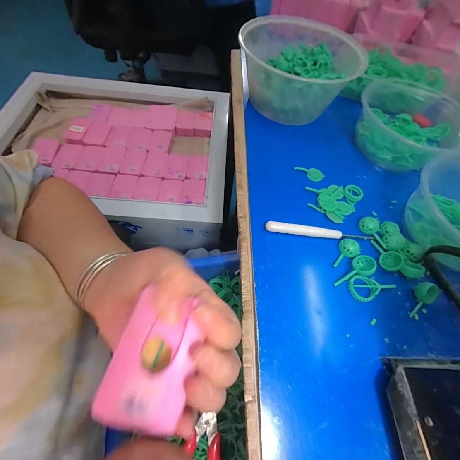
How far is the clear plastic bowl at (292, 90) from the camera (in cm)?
32.8
